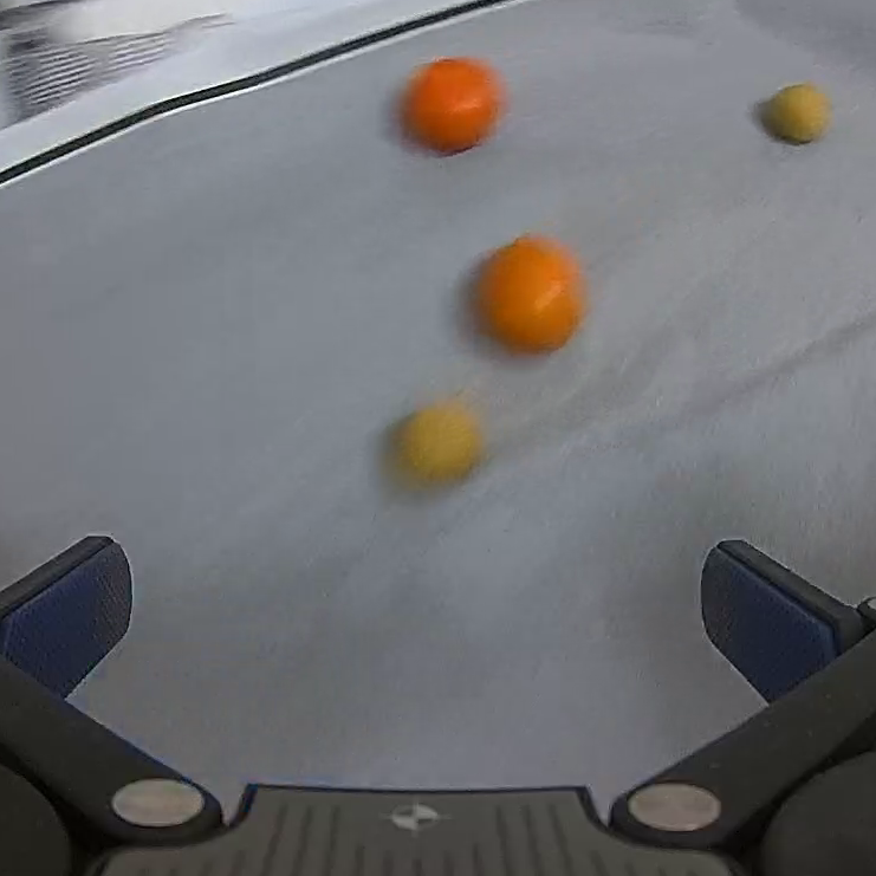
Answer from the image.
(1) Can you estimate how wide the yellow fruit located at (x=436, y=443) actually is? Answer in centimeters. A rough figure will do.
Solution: I'd put it at 3 centimeters.
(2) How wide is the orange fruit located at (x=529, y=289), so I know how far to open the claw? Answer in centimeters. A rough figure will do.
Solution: 4 centimeters wide.
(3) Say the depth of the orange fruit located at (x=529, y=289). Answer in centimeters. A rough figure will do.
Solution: Maybe 30 centimeters.
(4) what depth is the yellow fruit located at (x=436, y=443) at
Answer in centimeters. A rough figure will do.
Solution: About 28 centimeters.
